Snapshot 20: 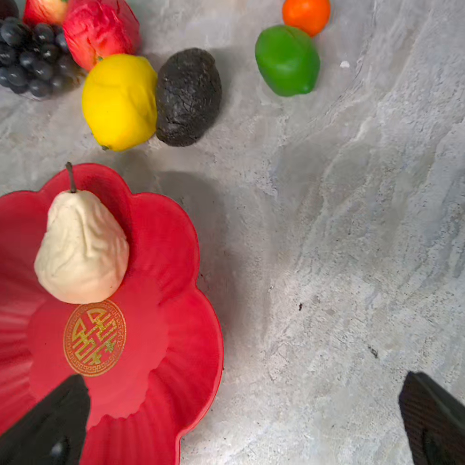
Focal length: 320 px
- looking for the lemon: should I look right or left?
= left
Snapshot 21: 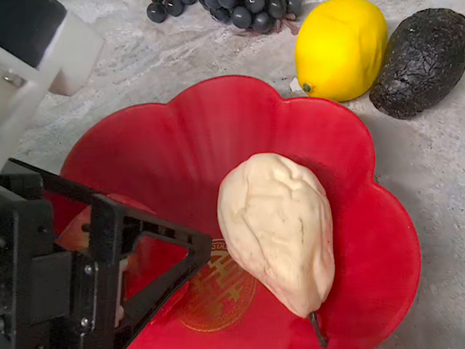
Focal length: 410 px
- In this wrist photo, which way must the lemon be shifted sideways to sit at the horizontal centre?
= left
